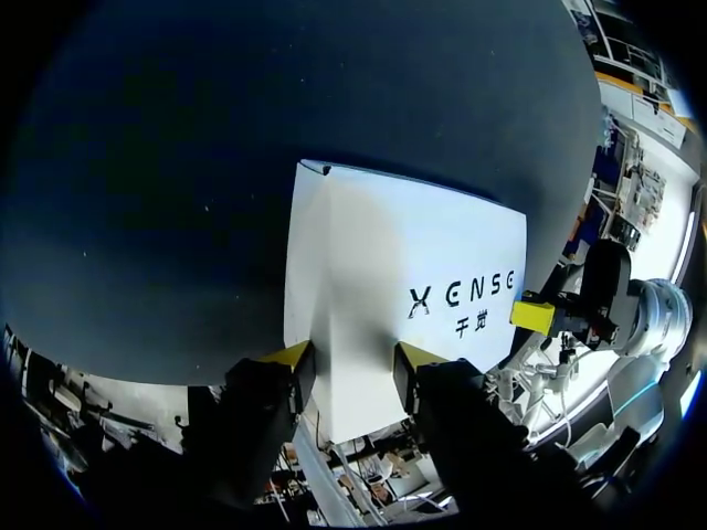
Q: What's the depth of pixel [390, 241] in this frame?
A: 9.7 centimetres
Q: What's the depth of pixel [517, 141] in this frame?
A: 17.2 centimetres
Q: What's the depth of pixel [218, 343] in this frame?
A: 15.6 centimetres
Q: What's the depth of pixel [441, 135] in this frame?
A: 14.0 centimetres
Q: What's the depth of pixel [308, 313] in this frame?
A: 10.7 centimetres
